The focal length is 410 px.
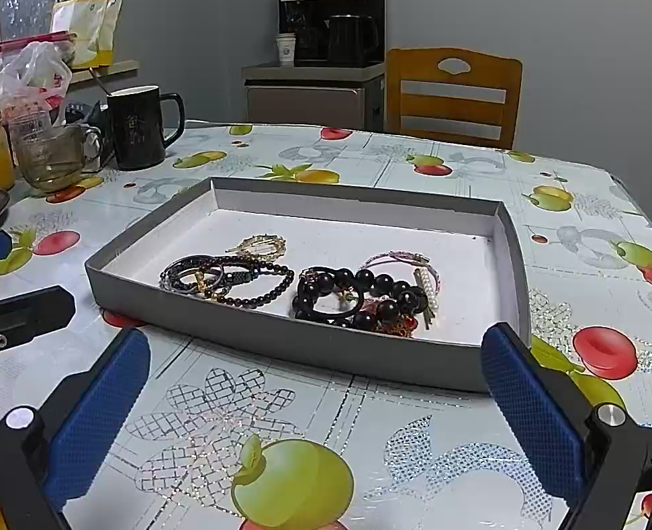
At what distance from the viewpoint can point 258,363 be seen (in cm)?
24.0

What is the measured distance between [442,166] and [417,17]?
99.4 centimetres

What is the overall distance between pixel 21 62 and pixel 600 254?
0.886m

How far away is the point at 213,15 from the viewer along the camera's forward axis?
138.6 cm

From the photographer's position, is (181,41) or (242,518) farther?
(181,41)

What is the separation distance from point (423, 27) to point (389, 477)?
56.57 inches

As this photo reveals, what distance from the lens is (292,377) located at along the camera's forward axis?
0.759 feet

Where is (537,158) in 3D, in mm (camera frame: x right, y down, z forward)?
(343, -163, 588)

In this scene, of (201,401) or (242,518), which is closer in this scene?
(242,518)

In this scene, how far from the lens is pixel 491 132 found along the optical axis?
115.9 centimetres

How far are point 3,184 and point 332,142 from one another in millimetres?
542

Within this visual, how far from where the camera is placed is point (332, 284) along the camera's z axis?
29.4cm

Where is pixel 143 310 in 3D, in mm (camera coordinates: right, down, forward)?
(-121, 32, 256)

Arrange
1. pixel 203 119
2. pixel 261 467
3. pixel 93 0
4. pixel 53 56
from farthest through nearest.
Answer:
pixel 203 119 > pixel 93 0 > pixel 53 56 > pixel 261 467

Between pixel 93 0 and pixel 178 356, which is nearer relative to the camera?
pixel 178 356

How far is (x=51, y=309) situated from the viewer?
5.49 inches

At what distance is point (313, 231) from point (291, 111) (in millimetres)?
930

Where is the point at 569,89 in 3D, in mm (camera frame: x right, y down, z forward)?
(858, -579, 1159)

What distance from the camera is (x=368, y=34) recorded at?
4.043ft

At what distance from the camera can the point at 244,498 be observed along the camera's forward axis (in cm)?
16.3

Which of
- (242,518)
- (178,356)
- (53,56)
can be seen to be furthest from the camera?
(53,56)

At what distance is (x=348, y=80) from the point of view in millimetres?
1119

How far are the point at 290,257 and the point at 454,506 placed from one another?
0.769 feet
